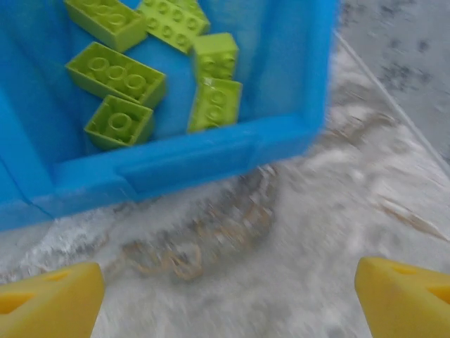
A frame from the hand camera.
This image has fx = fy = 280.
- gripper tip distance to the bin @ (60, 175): 9 centimetres
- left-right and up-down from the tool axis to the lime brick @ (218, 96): left 1 centimetre; up 3 centimetres
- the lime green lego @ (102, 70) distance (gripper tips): 17 centimetres
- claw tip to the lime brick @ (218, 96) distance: 15 centimetres
